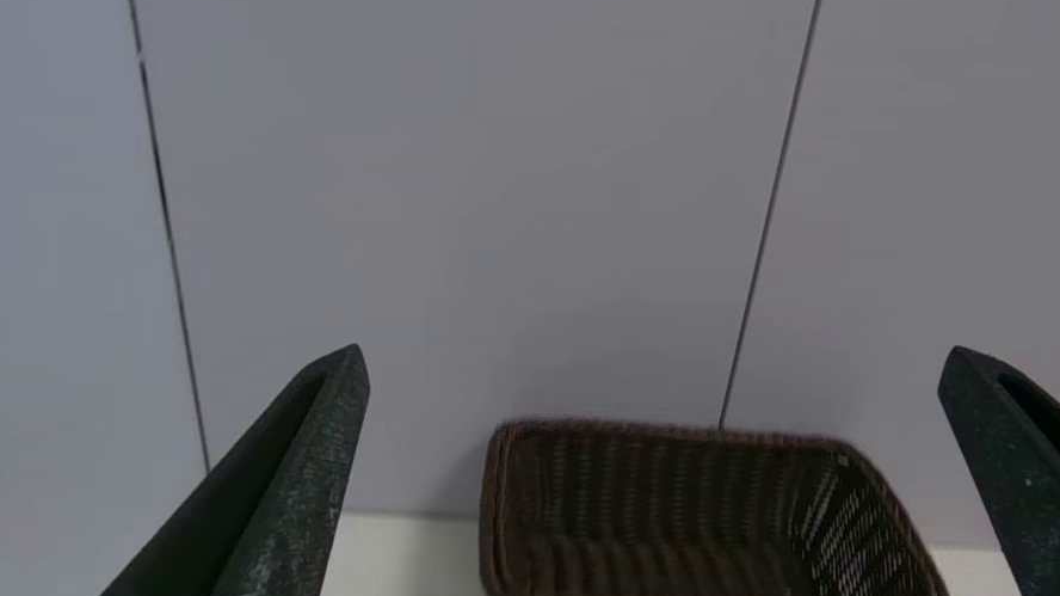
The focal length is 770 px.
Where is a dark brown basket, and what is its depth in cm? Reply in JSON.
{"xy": [706, 555], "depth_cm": 61.5}
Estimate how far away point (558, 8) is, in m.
0.44
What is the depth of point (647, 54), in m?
0.46
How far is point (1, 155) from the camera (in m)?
0.38
